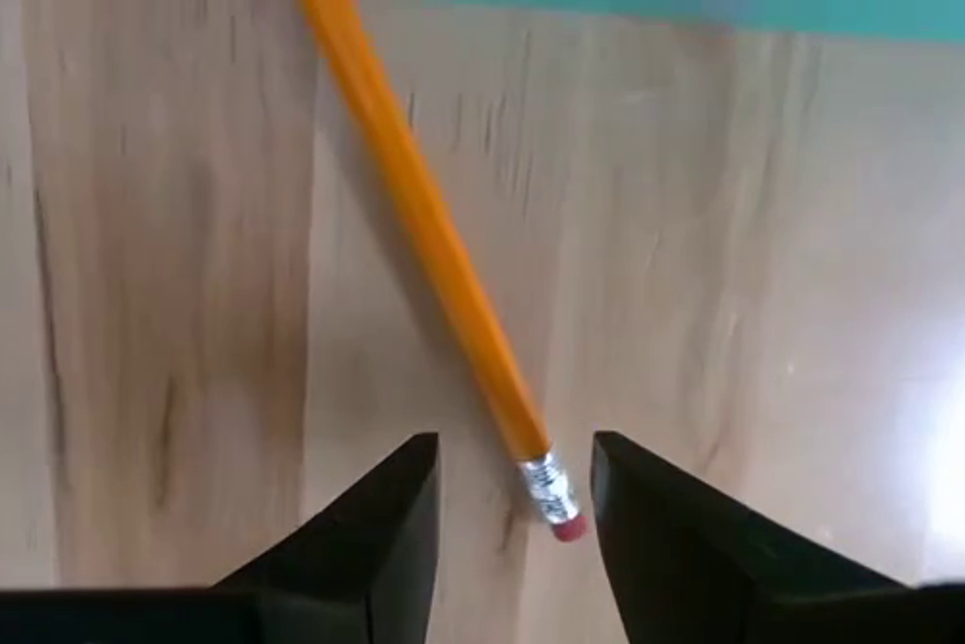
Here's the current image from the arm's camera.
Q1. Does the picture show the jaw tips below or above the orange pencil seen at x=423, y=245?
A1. Below

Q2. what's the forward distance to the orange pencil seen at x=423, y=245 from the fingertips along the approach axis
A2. 10 millimeters

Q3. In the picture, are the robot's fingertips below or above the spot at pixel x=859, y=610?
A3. Above

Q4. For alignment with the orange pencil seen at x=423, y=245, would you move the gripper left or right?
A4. Left

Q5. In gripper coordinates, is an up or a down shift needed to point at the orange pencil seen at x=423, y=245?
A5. Up

